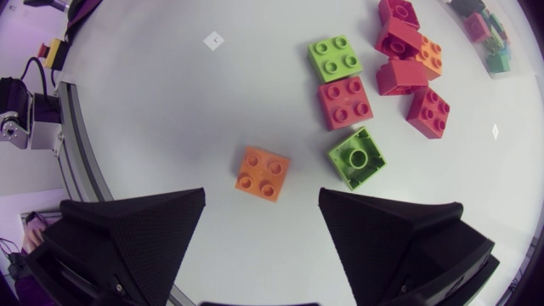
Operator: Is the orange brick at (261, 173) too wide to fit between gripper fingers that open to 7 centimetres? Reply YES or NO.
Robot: NO
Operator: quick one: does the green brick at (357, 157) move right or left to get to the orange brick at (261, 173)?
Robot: left
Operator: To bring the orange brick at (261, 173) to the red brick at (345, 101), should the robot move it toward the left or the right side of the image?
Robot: right
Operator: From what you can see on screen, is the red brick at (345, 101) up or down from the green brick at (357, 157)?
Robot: up
